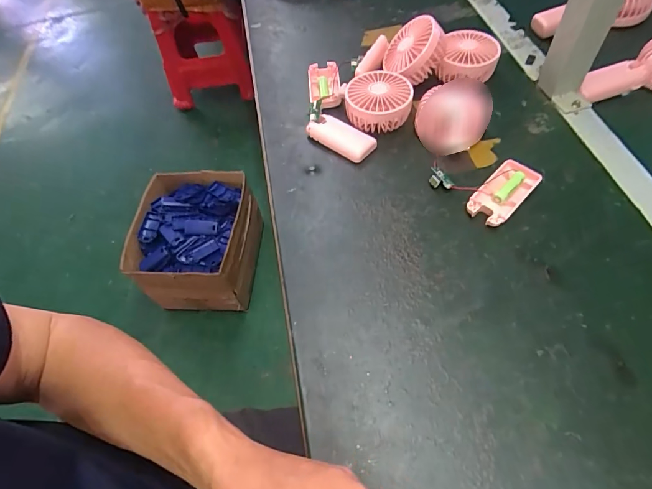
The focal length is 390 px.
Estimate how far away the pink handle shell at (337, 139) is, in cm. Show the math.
Opposite edges: (309, 121), (370, 153)
Physical span ≈ 9.0 cm
Apparent span = sqrt((370 - 309)^2 + (153 - 121)^2) = 69 px
Depth = focal length * physical span / apparent span = 390 * 9.0 / 69 = 50.9 cm
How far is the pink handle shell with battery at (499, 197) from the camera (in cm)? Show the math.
Opposite edges: (521, 163), (472, 217)
Physical span ≈ 8.3 cm
Apparent span = sqrt((521 - 472)^2 + (217 - 163)^2) = 73 px
Depth = focal length * physical span / apparent span = 390 * 8.3 / 73 = 44.3 cm
